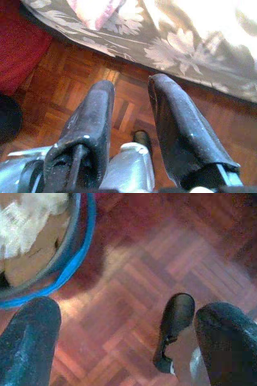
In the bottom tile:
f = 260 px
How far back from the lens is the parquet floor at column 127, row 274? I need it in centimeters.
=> 64.3 cm
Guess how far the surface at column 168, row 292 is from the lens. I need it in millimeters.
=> 646 mm
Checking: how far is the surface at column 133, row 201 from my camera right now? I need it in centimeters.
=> 64.3 cm
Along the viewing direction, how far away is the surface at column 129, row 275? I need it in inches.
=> 25.3 in
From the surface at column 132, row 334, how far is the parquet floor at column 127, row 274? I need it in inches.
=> 5.9 in
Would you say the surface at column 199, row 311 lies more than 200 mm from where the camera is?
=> nope
